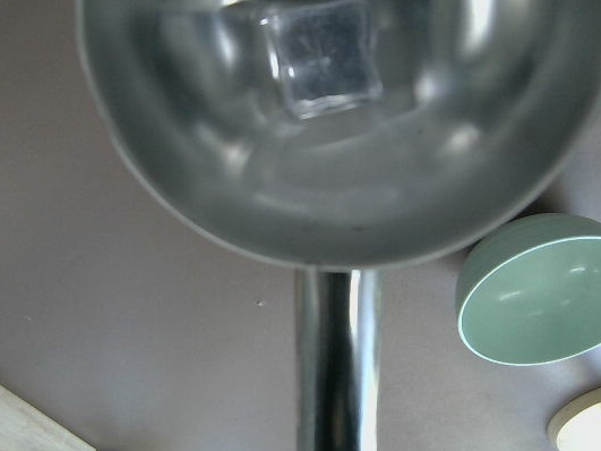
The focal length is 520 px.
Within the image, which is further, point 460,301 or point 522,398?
point 522,398

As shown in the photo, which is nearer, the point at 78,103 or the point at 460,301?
the point at 78,103

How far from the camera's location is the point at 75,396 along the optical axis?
51.0 centimetres

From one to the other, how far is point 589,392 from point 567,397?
21mm

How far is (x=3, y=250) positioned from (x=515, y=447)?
22.42 inches

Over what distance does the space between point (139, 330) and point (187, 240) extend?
114 mm

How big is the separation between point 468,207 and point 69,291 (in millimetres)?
344

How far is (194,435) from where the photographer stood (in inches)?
22.24

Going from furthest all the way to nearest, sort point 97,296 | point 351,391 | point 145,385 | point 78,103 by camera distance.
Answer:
point 145,385 > point 97,296 > point 78,103 > point 351,391

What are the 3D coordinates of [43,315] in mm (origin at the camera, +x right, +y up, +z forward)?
(-216, -76, 436)

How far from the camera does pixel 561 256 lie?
399 mm

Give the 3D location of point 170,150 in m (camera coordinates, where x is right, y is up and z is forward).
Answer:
(-0.052, 0.030, 0.206)

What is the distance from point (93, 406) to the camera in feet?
1.715

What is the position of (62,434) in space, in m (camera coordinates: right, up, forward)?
(-0.246, -0.216, 0.540)

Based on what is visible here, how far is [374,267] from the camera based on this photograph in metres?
0.197

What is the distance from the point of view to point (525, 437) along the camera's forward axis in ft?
1.975

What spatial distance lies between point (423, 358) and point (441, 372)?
30 mm

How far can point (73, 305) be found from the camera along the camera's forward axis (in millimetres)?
429

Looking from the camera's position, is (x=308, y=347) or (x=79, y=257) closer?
(x=308, y=347)

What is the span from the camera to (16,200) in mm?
359

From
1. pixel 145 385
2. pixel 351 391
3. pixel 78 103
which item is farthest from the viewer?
pixel 145 385

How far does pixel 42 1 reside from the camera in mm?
277

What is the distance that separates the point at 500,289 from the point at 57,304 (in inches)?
14.15
